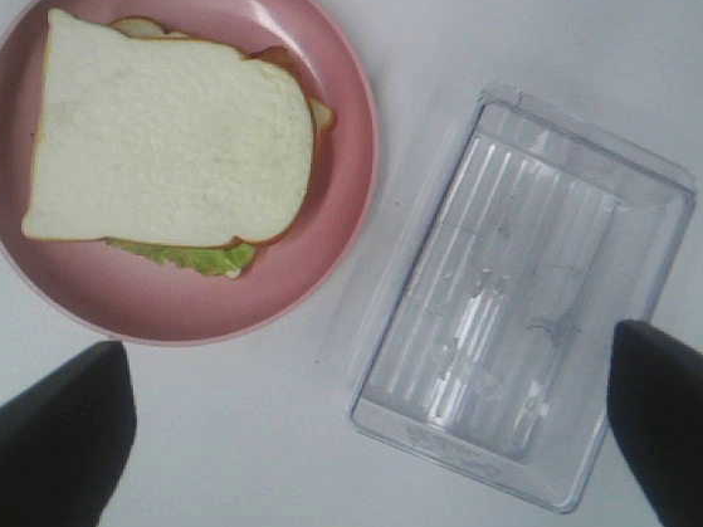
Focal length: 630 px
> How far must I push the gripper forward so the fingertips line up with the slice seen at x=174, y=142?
About 20.6 cm along the axis.
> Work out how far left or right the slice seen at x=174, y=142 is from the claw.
For the slice seen at x=174, y=142: 8.9 cm left.
